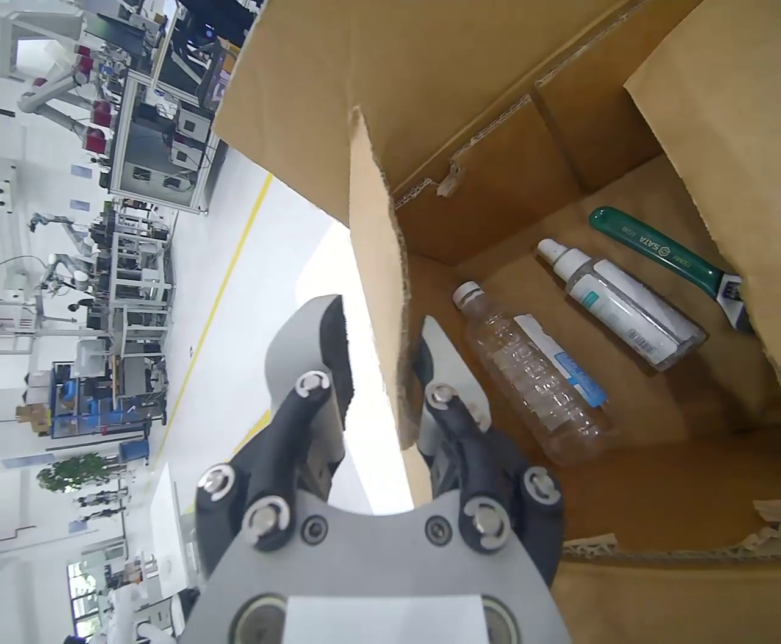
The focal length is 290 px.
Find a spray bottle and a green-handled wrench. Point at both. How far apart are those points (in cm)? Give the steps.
Spray bottle: pixel (621, 310), depth ≈ 21.2 cm
Green-handled wrench: pixel (666, 255), depth ≈ 20.9 cm
Gap across the image ≈ 5.7 cm
Depth gap = 21.2 - 20.9 = 0.3 cm
Distance = √(gap across the image² + depth gap²) = √(5.7² + 0.3²) = 5.7 cm
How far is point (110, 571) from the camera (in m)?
4.292
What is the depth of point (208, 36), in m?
2.260
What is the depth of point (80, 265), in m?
3.808
